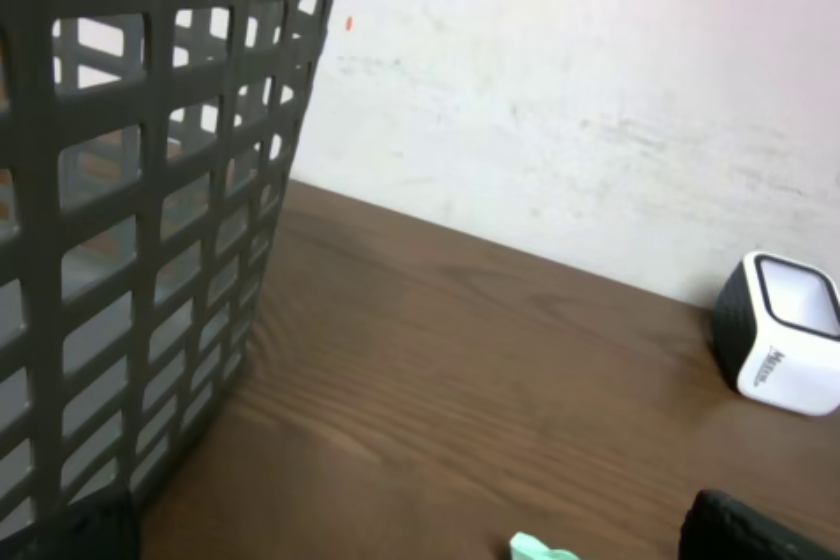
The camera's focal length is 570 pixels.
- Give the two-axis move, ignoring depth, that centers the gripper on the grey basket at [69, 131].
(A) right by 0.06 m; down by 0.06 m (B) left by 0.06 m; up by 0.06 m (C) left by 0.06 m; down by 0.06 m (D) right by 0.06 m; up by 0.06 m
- B
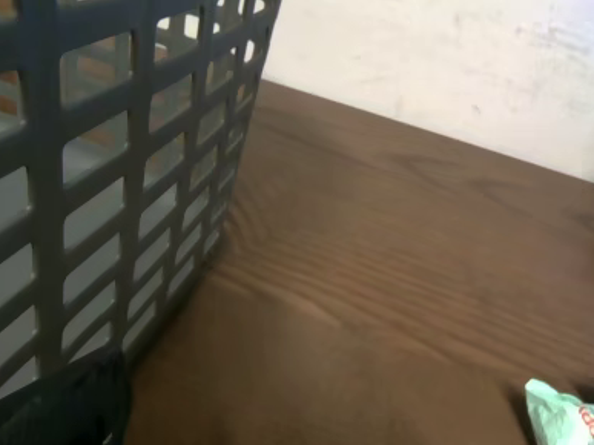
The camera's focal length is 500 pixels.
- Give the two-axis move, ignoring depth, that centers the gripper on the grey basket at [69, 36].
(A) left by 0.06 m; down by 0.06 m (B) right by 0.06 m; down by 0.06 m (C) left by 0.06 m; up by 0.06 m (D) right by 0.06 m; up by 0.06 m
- C
